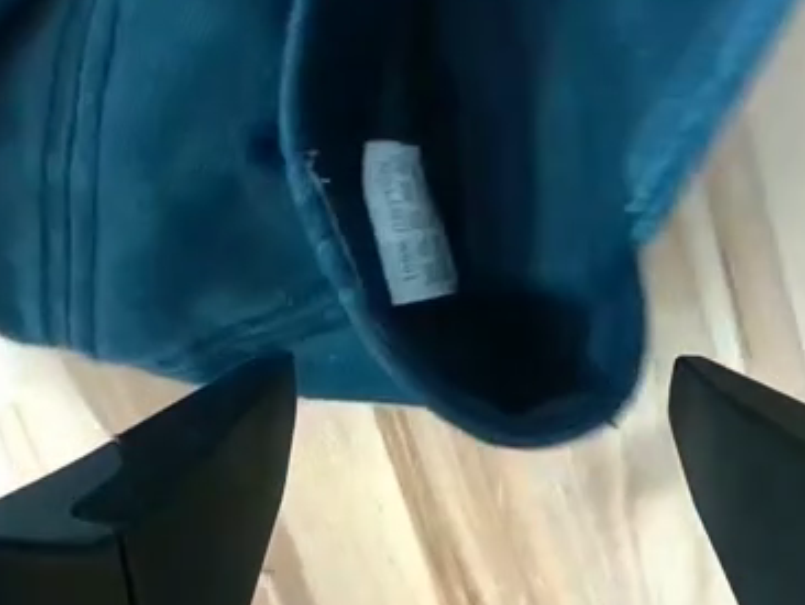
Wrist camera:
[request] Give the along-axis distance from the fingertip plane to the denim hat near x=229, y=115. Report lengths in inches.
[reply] 1.5 inches
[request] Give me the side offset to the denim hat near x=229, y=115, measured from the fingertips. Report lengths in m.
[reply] left 0.048 metres
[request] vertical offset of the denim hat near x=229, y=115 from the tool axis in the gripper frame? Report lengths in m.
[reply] up 0.037 metres
